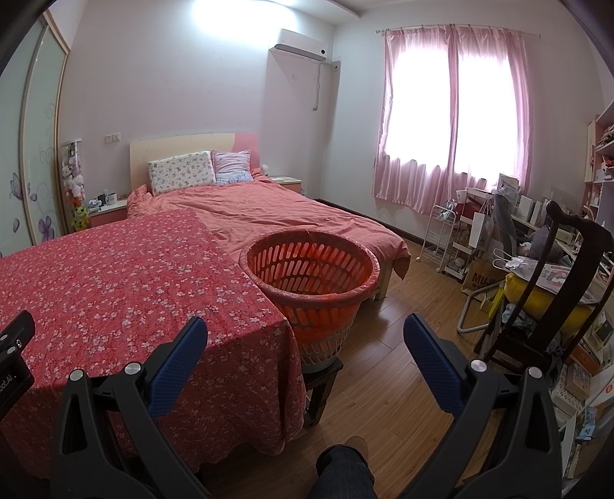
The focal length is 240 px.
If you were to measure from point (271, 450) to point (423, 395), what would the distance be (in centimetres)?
76.8

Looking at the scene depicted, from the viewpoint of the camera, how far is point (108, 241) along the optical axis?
1.383 feet

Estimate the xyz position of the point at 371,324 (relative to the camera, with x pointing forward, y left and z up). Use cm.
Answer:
(126.0, -36.0, -42.3)

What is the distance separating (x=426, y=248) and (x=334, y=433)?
209.1 cm

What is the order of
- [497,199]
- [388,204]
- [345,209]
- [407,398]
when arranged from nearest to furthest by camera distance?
[407,398] → [497,199] → [388,204] → [345,209]

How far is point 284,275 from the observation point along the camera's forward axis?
591 mm

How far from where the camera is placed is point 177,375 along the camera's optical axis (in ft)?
0.24

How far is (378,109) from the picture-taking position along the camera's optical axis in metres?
2.42

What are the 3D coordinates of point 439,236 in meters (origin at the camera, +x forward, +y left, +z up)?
(2.165, -1.350, 0.136)

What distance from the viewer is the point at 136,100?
1.51 metres

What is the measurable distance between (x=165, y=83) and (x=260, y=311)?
8.553 ft

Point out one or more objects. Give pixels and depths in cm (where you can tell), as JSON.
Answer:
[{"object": "orange basket", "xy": [311, 280], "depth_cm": 61.0}, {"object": "small dark stool", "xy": [320, 384]}, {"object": "bed", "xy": [291, 219], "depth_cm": 139.9}, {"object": "dark chair", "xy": [537, 303]}]

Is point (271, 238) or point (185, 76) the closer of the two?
point (271, 238)

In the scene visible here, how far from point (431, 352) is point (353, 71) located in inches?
137.18

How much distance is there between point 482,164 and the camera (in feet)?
5.39

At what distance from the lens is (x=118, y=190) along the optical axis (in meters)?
1.76

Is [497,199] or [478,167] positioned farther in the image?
[478,167]

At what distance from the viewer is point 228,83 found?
2.05m
